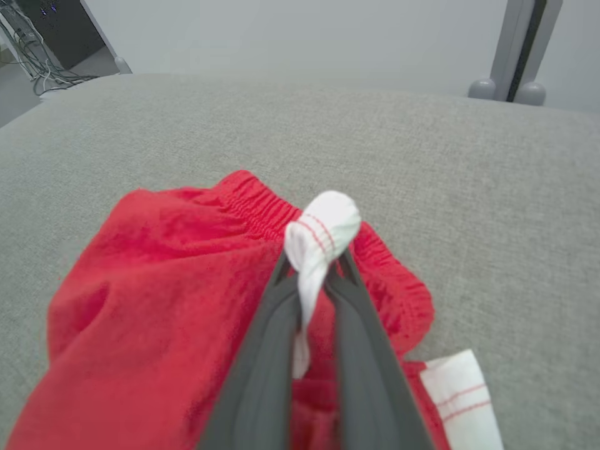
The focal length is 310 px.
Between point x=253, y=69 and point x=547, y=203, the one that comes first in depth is point x=547, y=203.
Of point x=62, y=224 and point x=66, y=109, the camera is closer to point x=62, y=224.
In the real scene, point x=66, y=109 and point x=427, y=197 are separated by 17.2 inches, point to point.
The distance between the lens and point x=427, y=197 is 6.7 inches.
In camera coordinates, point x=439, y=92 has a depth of 19.7 inches.
